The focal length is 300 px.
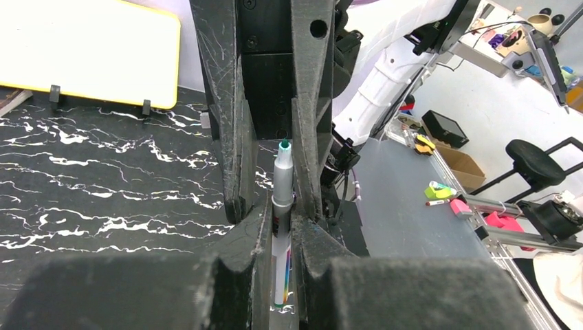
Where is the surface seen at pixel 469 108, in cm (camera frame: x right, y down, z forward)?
(159.4, -51.3, 256.6)

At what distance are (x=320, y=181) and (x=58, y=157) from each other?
18.37 inches

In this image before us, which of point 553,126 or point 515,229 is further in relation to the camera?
point 553,126

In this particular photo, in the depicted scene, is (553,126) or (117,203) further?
(553,126)

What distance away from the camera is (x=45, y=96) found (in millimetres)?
534

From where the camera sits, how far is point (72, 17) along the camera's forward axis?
0.54m

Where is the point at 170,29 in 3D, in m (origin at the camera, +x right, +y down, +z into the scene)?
(-0.244, -0.292, 0.624)

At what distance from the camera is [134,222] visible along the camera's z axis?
0.44 m

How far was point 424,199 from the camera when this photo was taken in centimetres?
79.2

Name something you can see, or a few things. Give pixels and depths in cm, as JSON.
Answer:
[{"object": "pen", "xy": [282, 179], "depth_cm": 11.8}]

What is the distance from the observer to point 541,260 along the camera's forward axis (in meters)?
0.84

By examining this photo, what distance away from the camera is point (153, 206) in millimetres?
468

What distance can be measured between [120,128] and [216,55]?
51.1 centimetres

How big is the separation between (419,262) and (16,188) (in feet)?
1.77

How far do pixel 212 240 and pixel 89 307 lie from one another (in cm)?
46.0

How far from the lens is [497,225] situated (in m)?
0.84

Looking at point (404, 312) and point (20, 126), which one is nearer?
point (404, 312)

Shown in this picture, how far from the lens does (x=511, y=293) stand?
1.24 inches
